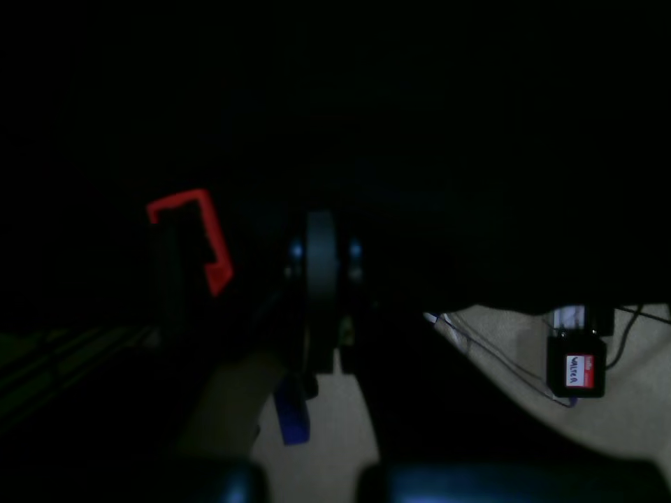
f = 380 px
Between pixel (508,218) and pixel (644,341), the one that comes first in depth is pixel (508,218).
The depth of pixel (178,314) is 6 inches.
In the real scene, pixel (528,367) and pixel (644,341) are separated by 9 inches, point to point.
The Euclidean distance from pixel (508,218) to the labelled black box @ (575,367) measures 34 inches.
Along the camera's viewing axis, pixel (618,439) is 35 inches out.
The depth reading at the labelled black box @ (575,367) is 33 inches.
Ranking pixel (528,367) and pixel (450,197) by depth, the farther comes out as pixel (528,367).
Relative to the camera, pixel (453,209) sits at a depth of 6 inches.
